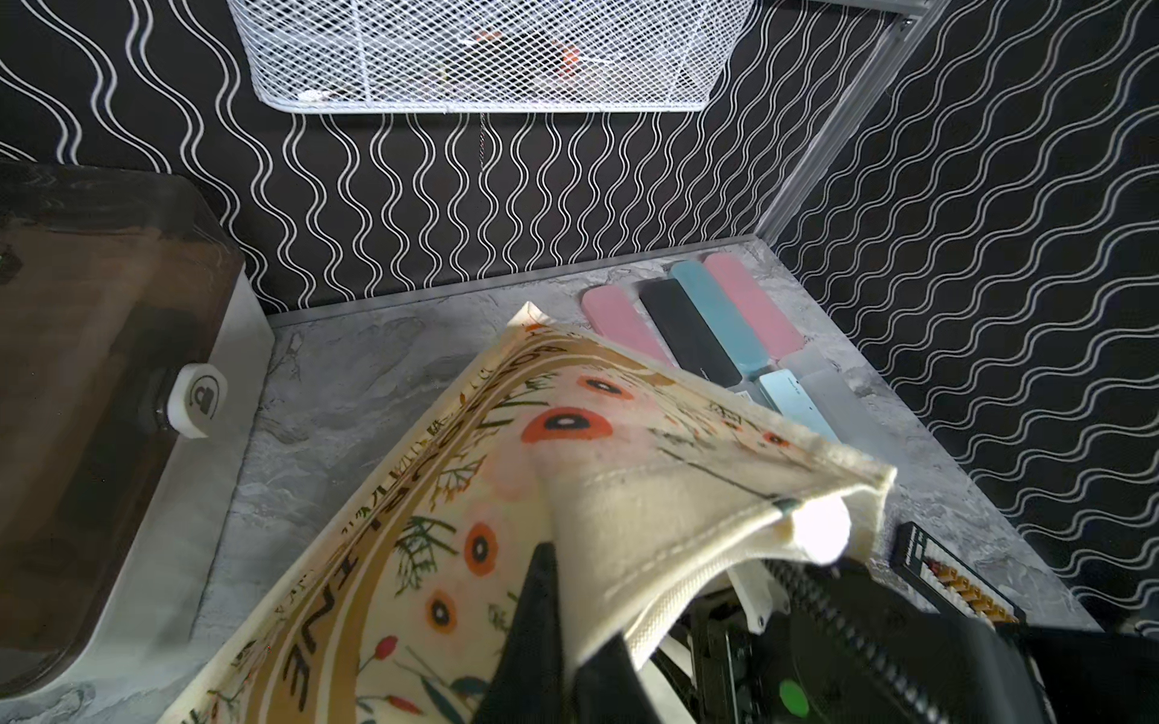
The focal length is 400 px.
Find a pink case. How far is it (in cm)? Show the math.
Pixel: (779, 335)
Edge pixels: (718, 253), (791, 352)
Span in the image = √((791 − 718)² + (352 − 253)²) = 123 px
Physical span ≈ 21.9 cm
Distance = focal length × physical span / span in the image = 400 × 21.9 / 123 = 71.2 cm
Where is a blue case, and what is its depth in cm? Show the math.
Pixel: (730, 327)
Edge pixels: (682, 261), (760, 370)
Span in the image = √((760 − 682)² + (370 − 261)²) = 134 px
Physical span ≈ 22.4 cm
Distance = focal length × physical span / span in the image = 400 × 22.4 / 134 = 66.9 cm
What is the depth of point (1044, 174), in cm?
50.8
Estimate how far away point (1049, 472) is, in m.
0.55
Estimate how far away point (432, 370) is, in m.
0.52
